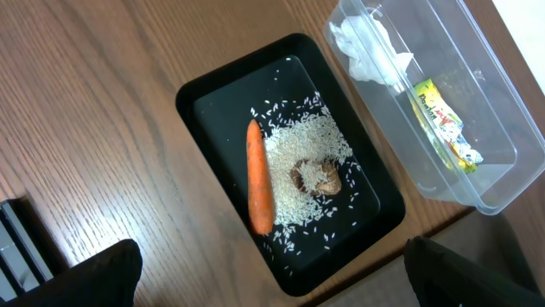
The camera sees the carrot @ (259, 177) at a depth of 331 millimeters.
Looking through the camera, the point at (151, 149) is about 329 millimeters away.
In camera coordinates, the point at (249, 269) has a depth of 340 millimeters.
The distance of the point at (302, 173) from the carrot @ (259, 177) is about 54 millimeters.
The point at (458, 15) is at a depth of 345 millimeters.
